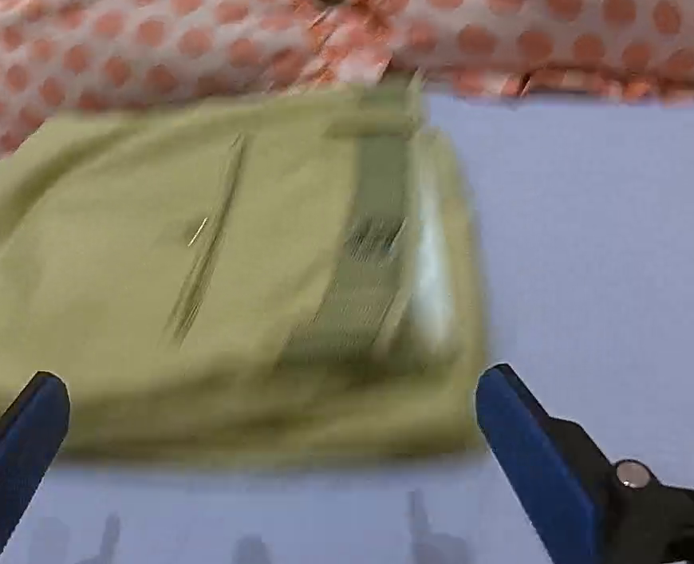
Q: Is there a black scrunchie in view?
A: nope
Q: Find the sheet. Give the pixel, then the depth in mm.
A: 674,272, 209 mm
